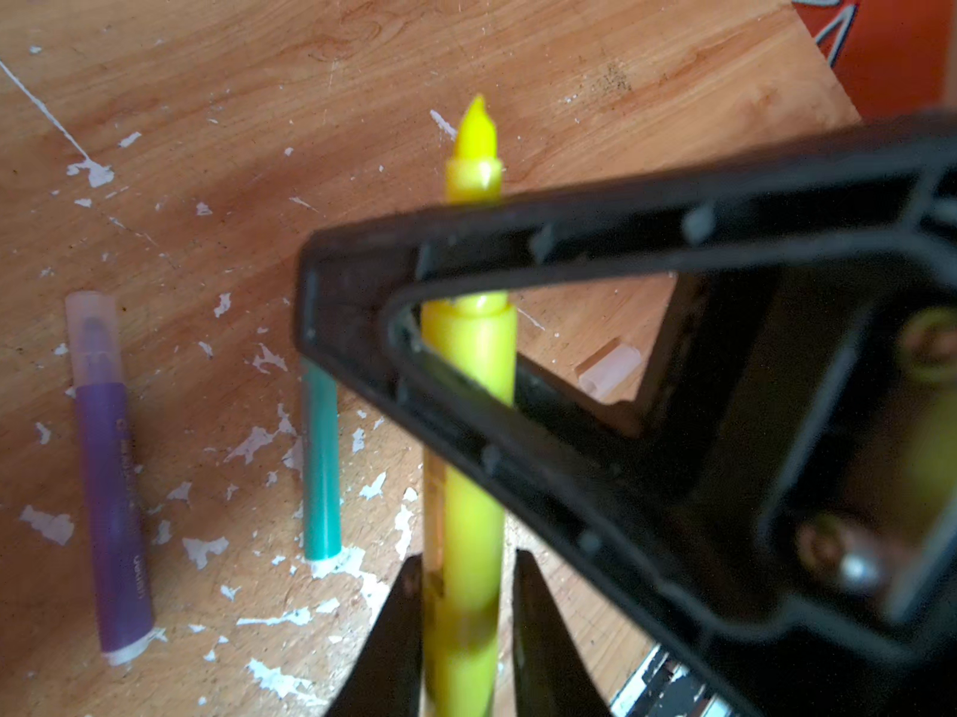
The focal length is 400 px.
Along the direction of approach, how far does the purple pen at (91,309) lie ahead of the tips? Tell me briefly.

Around 94 millimeters forward.

how much sideways and how much vertical for the gripper to target the purple pen at (91,309)
Tell me briefly.

Shift 150 millimeters left and 26 millimeters up.

